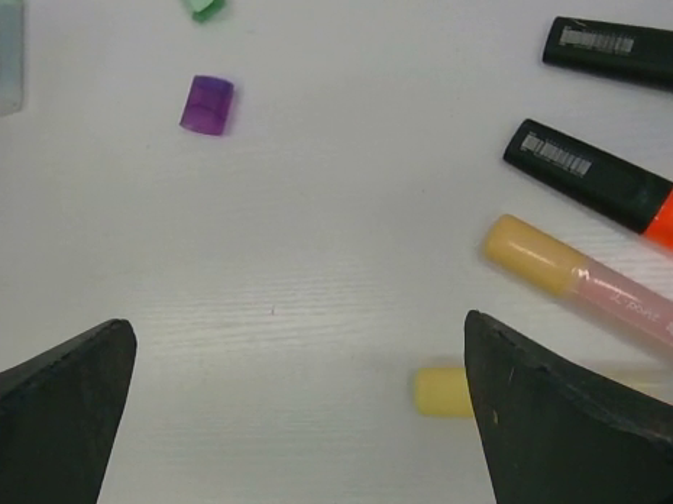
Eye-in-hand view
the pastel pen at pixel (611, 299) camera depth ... 25.5 centimetres
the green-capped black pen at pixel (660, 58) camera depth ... 26.6 centimetres
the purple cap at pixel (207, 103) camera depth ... 32.2 centimetres
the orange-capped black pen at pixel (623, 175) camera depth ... 26.2 centimetres
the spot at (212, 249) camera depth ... 32.3 centimetres
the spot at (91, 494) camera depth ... 12.0 centimetres
